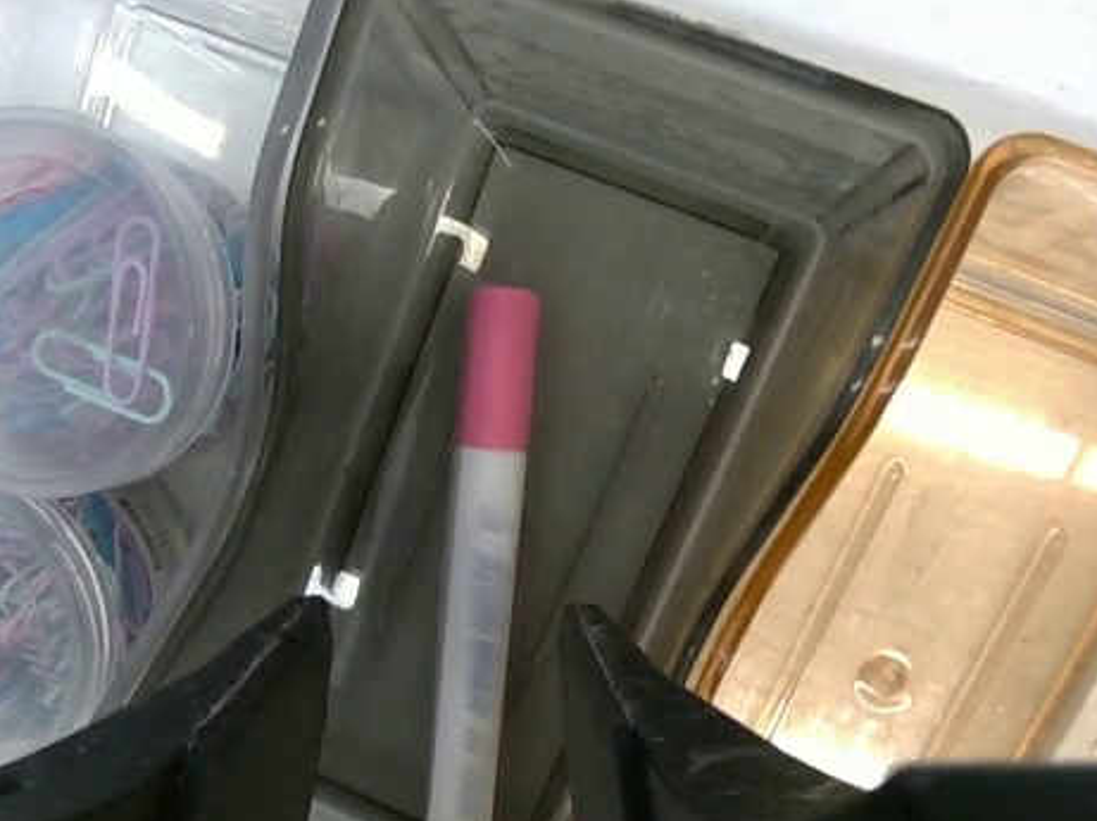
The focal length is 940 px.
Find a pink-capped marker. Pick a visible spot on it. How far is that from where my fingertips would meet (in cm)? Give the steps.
Where the fingertips would meet: pixel (441, 623), depth ≈ 14.9 cm
Pink-capped marker: pixel (505, 312), depth ≈ 16.9 cm
Ahead = object depth - fingertip depth = 16.9 - 14.9 = 2.0 cm
Right of the fingertips ≈ 1.1 cm
Down from the fingertips ≈ -5.4 cm
Distance = sqrt(ahead^2 + right^2 + down^2) = sqrt(2.0^2 + 1.1^2 + (-5.4)^2) = 5.9 cm
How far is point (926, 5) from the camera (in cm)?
16.6
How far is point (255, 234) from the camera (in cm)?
13.3
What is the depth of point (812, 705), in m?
0.186
